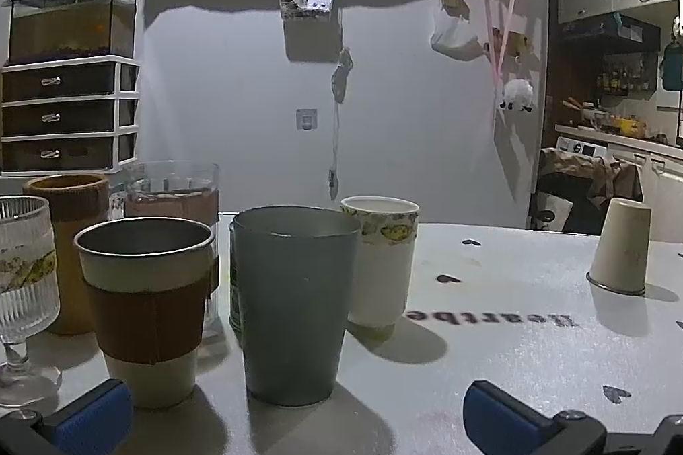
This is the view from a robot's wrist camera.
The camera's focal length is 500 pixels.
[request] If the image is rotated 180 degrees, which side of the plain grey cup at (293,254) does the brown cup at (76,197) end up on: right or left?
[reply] right
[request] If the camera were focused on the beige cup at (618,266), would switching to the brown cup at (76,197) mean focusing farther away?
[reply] no
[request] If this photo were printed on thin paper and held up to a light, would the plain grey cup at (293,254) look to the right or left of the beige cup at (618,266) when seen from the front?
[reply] left
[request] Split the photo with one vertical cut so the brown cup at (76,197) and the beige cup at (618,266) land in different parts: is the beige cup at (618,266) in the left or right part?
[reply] right
